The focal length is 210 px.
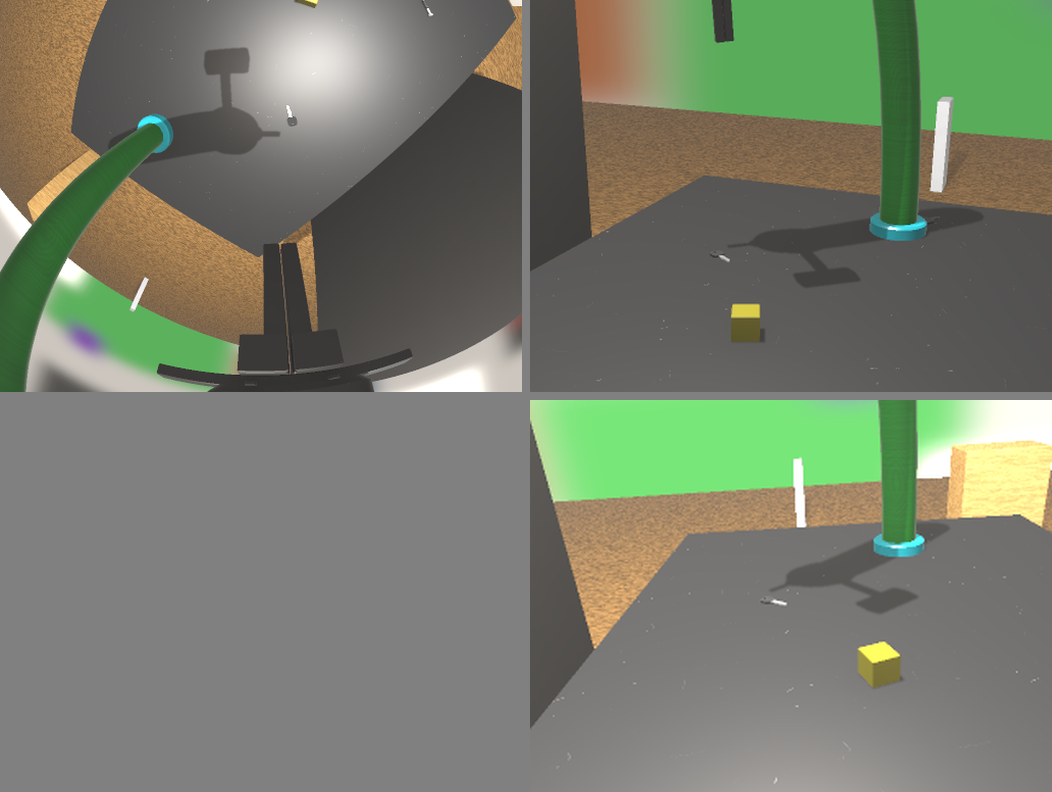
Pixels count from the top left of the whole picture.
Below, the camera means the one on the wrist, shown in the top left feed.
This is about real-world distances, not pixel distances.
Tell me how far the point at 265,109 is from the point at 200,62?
159mm

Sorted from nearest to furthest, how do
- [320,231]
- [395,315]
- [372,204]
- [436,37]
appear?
1. [436,37]
2. [395,315]
3. [372,204]
4. [320,231]

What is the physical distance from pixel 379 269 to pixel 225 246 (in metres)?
1.362

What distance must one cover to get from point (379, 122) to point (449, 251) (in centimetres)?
39.3

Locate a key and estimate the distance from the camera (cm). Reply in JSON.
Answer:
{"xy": [291, 119], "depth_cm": 38.0}

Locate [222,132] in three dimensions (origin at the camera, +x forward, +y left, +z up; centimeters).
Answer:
(41.4, 7.9, 13.1)

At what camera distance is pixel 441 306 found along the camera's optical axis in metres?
0.325

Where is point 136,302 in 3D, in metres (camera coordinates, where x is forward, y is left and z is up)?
(2.107, 1.574, -1.354)

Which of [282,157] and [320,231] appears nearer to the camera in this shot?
[282,157]

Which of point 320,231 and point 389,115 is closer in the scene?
point 389,115

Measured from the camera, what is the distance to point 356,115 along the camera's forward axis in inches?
14.19

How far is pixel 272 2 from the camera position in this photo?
9.89 inches

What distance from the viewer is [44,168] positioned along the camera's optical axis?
4.780 ft

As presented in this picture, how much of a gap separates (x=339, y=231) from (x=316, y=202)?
40.8 centimetres

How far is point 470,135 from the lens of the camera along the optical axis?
1.442 feet

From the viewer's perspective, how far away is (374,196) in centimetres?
75.6

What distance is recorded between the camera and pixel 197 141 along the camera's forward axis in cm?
43.2

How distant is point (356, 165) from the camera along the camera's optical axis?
0.425 metres
